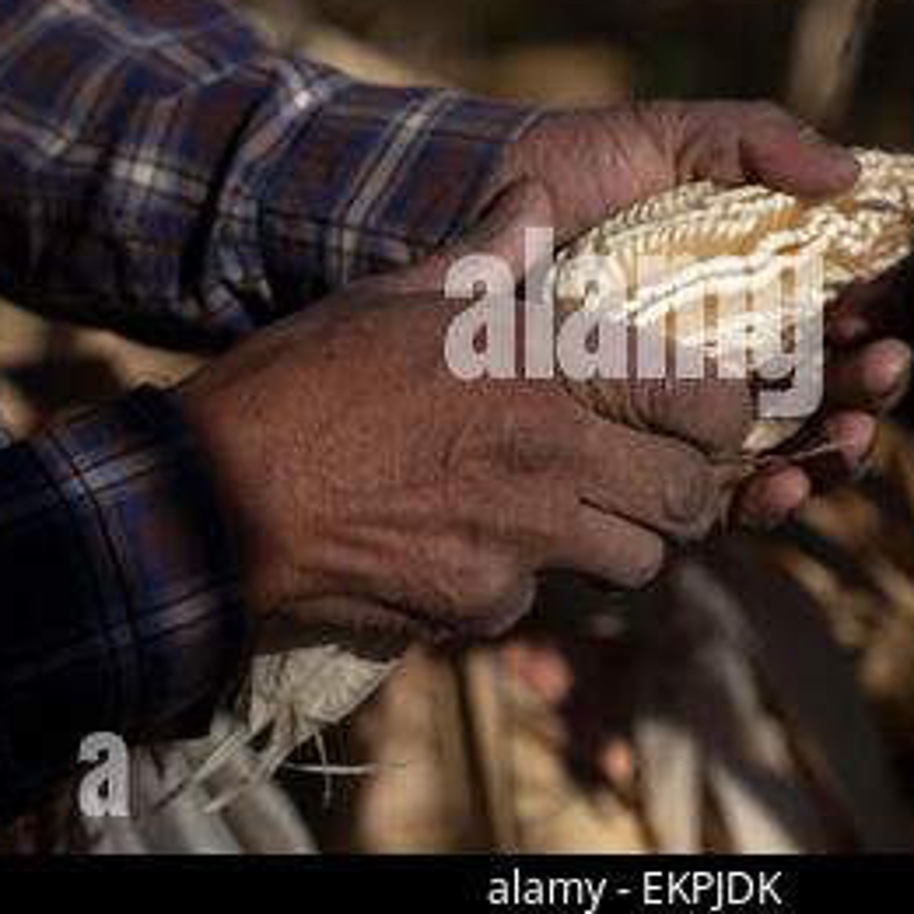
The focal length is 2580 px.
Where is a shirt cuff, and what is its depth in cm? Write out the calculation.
Position in the image: (92, 583)
Opposite edges: (75, 765), (78, 418)
Apparent size = √((78 - 75)² + (765 - 418)²) = 347 px
True size ≈ 8.5 cm
Depth = focal length · true size / apparent size = 2580 · 8.5 / 347 = 63.2 cm
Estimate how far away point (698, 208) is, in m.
0.732
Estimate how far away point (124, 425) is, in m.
0.638
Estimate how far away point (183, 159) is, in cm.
79.5
